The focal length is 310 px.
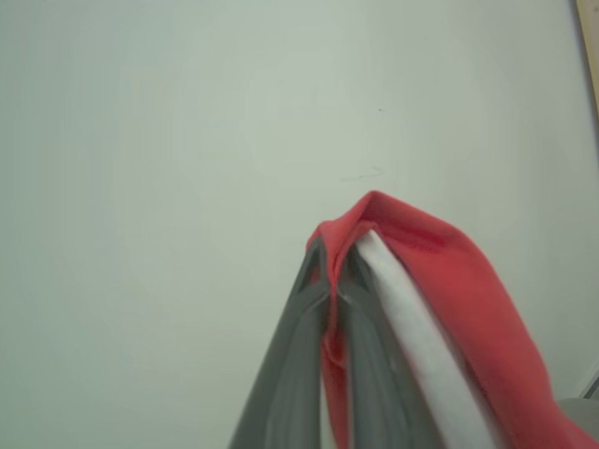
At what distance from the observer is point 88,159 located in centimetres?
37.0

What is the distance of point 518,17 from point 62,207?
1.12 m

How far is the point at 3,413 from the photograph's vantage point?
1.015ft

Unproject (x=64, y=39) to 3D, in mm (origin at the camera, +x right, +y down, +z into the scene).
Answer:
(-279, -220, 368)

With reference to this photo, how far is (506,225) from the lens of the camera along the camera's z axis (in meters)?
0.69

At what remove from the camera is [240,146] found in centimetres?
44.9

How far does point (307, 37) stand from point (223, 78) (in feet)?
0.56

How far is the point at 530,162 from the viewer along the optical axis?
2.471 ft

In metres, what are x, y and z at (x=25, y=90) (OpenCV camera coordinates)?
(-0.309, -0.151, 0.349)

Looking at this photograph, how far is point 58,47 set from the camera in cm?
36.5

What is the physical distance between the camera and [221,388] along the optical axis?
0.40 meters

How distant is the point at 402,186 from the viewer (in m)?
0.57

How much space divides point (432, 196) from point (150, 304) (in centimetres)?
53.0

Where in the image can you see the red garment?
(468, 292)

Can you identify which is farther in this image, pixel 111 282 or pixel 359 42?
pixel 359 42

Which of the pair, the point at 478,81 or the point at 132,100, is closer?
the point at 132,100

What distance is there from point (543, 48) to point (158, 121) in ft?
3.54

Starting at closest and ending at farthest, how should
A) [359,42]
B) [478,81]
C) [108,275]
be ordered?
[108,275] → [359,42] → [478,81]
